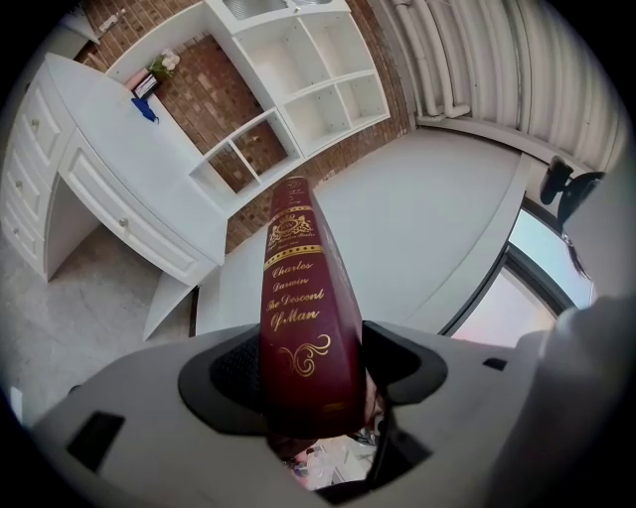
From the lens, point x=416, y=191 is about 65.3cm away.
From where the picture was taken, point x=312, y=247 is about 9.9cm away.
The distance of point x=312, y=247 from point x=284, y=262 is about 2.1cm.
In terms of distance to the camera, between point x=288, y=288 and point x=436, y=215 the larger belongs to point x=436, y=215.
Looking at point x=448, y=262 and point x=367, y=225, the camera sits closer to point x=448, y=262.
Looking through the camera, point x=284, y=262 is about 9.4cm away.
